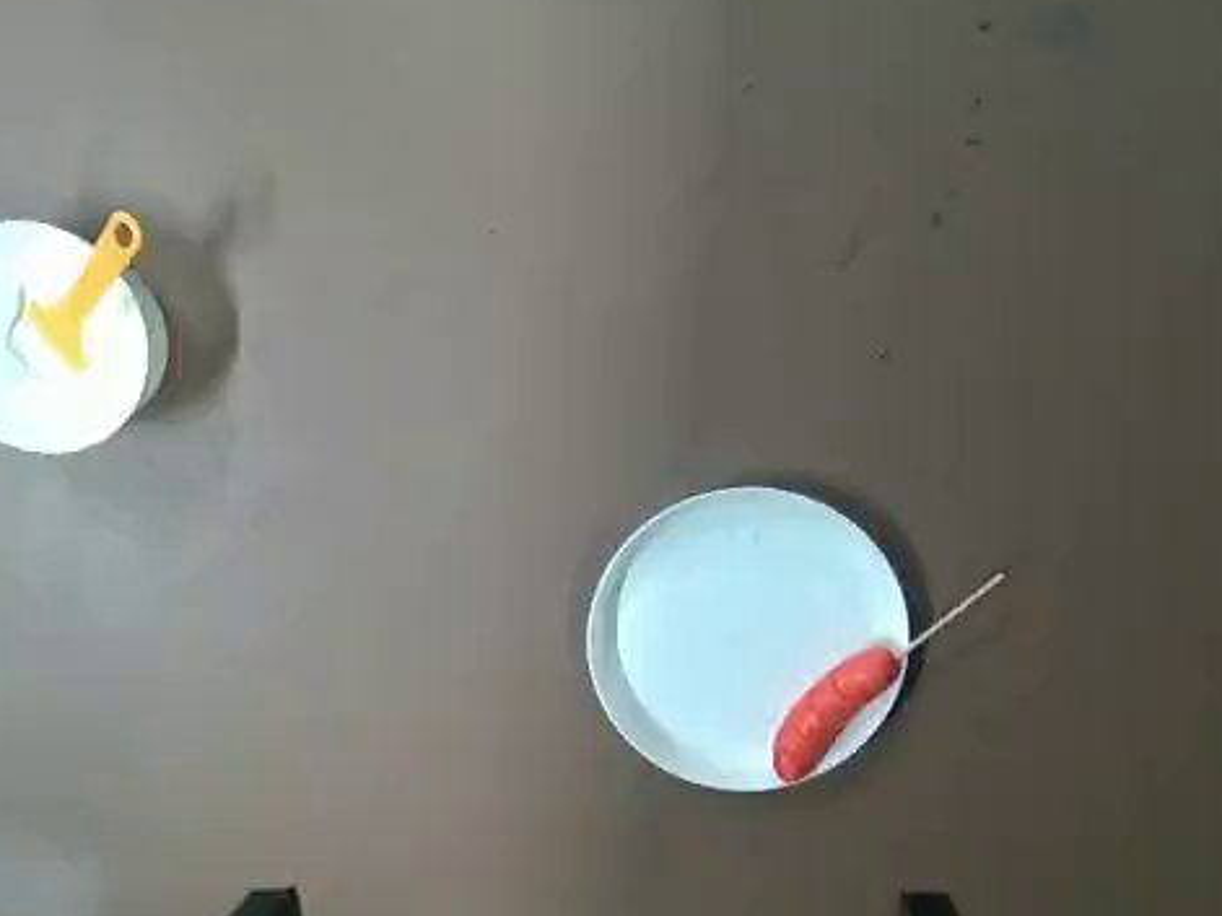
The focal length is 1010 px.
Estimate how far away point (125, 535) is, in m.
0.590
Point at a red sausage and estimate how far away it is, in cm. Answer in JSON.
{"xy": [857, 681], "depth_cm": 57.2}
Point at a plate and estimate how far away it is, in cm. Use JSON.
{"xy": [743, 590], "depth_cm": 57.9}
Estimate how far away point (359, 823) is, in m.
0.630
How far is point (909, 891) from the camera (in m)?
0.628
